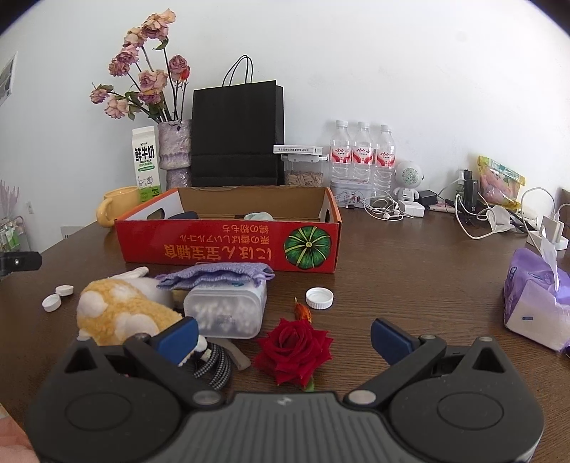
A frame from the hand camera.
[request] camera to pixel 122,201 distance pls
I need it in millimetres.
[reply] 511 mm
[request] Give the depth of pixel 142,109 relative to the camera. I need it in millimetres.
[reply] 614 mm
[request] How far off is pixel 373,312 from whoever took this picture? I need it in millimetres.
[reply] 273 mm
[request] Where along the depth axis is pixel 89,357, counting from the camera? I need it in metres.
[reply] 0.065 m
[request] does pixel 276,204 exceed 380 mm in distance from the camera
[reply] yes
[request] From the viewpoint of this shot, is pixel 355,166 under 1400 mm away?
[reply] yes
